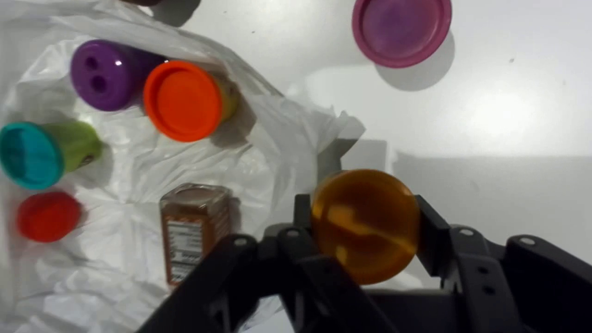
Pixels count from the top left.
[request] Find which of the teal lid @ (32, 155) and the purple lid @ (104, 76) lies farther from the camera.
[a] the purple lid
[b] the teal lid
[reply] b
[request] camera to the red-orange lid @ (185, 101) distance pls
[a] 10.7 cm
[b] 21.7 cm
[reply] b
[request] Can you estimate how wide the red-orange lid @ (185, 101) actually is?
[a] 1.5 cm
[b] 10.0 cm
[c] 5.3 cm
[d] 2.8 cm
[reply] c
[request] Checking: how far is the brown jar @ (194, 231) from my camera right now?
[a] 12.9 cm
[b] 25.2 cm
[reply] b
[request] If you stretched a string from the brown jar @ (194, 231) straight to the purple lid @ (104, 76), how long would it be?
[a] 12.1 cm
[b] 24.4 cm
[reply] a
